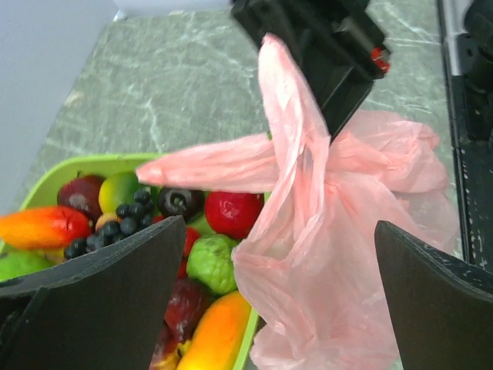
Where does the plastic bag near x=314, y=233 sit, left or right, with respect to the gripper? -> right
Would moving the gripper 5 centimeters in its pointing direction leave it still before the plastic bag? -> no
